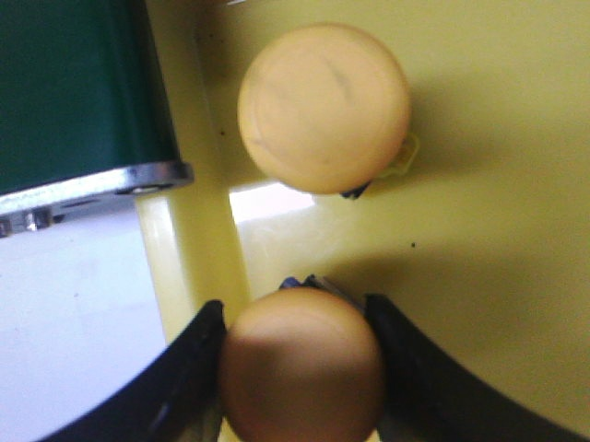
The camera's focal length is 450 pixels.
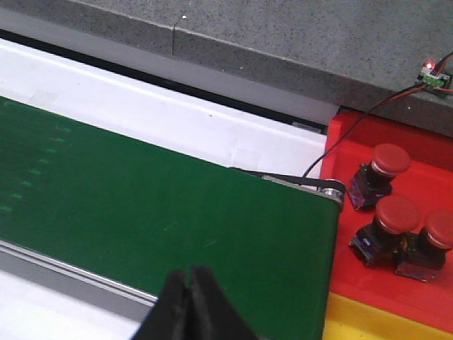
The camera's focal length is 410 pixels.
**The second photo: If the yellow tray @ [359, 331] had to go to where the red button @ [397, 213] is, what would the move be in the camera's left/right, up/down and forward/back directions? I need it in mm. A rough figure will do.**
30 right / 108 up / 9 back

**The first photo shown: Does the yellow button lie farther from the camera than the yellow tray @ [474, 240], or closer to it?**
closer

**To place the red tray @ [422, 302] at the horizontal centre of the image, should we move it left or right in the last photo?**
left

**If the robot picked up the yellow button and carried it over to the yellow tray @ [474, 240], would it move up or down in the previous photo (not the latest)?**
down

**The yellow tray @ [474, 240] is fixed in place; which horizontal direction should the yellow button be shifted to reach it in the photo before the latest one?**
right

